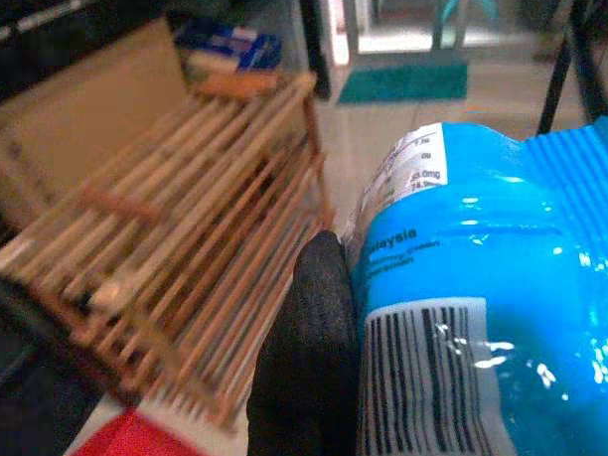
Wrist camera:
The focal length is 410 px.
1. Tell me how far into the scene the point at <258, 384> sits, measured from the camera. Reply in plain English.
It's about 6.6 cm away.
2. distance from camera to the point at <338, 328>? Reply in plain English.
6.3 cm from the camera.
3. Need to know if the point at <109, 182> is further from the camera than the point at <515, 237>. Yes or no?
Yes
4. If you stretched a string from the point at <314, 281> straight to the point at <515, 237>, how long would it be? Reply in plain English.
It's about 3.3 cm.
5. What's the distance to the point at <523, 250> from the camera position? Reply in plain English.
It's 6.1 cm away.
